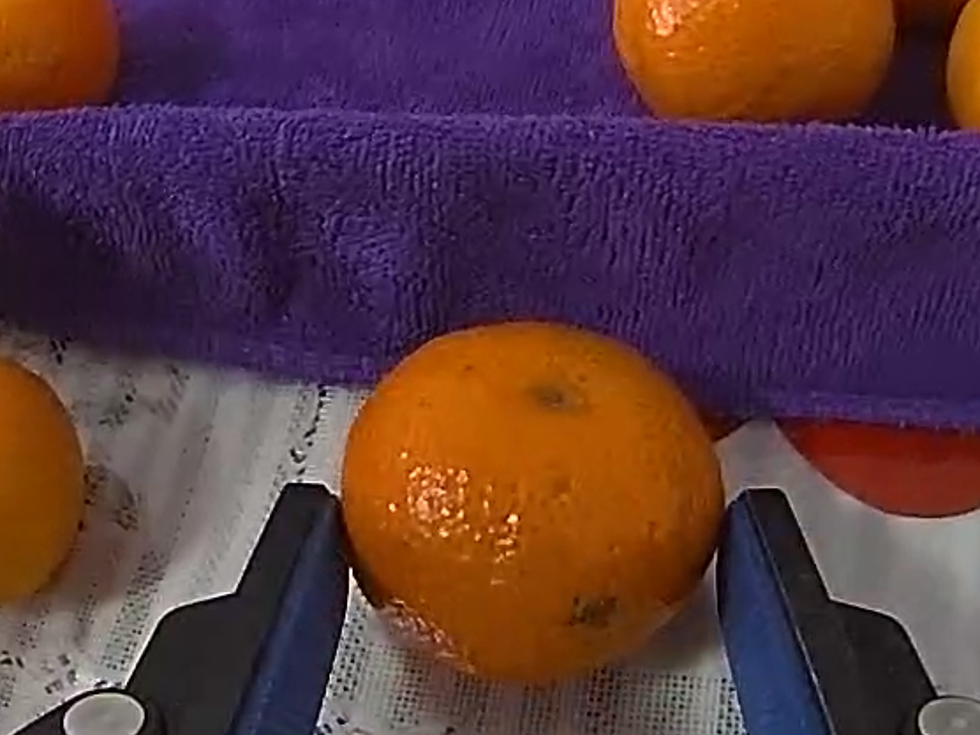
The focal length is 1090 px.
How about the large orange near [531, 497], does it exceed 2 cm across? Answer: Yes
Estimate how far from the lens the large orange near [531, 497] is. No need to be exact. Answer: The camera is 10 cm from the large orange near [531, 497].
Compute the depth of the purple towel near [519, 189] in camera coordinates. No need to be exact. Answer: The camera is 13 cm from the purple towel near [519, 189].
